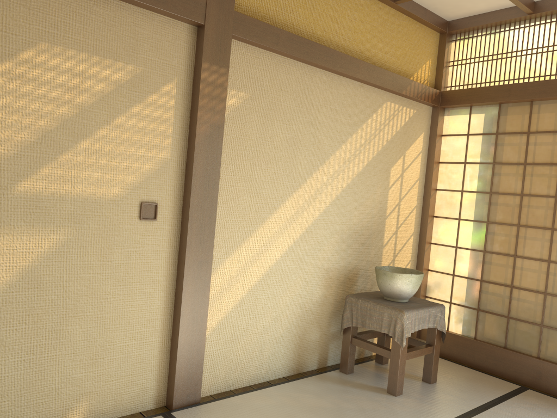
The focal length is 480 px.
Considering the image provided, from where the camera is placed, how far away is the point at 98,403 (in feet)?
8.51

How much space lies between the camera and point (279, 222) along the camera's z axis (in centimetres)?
332

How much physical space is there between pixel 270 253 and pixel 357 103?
1.39 meters

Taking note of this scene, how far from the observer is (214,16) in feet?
9.07

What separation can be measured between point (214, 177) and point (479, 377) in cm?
267

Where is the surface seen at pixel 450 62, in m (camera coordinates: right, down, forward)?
(1.58, -1.34, 4.42)

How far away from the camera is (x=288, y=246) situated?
340cm

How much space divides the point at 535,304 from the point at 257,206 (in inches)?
92.9

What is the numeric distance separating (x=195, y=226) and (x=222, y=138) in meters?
0.55

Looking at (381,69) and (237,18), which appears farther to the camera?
(381,69)

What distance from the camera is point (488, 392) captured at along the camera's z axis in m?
3.51

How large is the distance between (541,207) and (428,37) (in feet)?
5.77

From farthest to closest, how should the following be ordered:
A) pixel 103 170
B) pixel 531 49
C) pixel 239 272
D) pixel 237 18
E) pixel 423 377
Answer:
pixel 531 49 > pixel 423 377 > pixel 239 272 > pixel 237 18 > pixel 103 170

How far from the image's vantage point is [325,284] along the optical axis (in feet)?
12.1

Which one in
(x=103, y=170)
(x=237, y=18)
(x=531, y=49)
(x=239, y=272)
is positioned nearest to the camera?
(x=103, y=170)

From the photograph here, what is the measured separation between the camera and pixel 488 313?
13.3ft

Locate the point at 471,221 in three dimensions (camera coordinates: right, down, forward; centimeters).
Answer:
(168, 11, 419)

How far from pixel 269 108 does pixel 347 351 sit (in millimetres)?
1873

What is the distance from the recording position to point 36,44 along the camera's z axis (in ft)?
7.37

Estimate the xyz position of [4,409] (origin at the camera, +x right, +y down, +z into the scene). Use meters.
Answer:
(-1.30, 0.95, 2.29)

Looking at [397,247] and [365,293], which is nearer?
[365,293]

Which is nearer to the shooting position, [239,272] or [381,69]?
[239,272]

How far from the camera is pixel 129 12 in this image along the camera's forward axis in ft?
8.27
